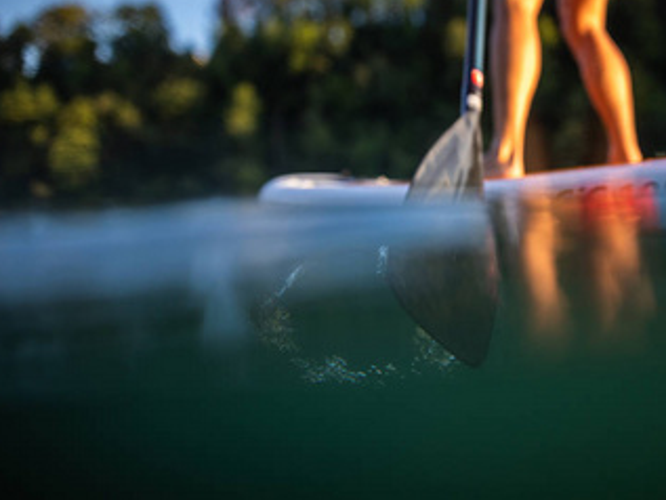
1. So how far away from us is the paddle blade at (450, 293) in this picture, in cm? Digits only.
150.8
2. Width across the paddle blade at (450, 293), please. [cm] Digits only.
17.6
